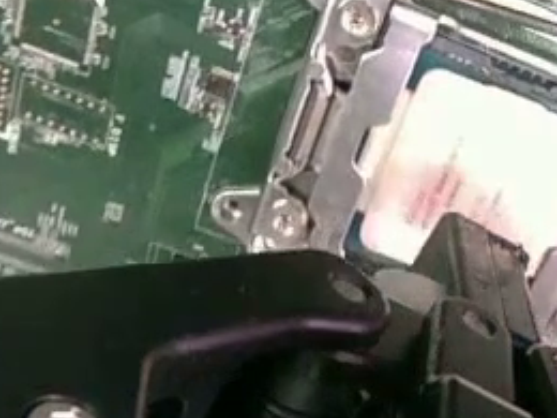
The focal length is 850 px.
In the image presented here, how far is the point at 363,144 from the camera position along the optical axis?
180mm

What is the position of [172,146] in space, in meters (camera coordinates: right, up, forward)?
(-0.023, 0.013, 0.196)

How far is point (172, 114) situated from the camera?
0.193 meters

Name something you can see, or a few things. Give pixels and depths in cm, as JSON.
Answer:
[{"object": "cpu", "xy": [485, 159], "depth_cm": 17.5}, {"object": "green motherboard", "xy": [52, 18], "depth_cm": 19.0}]

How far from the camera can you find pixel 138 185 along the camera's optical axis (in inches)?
7.93

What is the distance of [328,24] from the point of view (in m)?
0.174

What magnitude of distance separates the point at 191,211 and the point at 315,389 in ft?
0.323

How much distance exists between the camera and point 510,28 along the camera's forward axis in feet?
0.552

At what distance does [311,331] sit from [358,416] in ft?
0.052

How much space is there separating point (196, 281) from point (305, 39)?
9.2 cm

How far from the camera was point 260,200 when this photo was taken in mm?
194

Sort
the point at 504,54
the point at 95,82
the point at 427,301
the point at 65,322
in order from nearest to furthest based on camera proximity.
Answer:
1. the point at 65,322
2. the point at 427,301
3. the point at 504,54
4. the point at 95,82

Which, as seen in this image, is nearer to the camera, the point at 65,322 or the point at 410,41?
the point at 65,322

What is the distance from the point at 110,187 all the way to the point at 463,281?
3.72 inches

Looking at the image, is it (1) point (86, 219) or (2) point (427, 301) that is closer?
(2) point (427, 301)

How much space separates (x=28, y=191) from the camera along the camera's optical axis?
207mm

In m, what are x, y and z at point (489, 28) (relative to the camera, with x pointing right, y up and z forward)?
(0.042, 0.036, 0.169)

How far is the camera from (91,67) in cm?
19.3
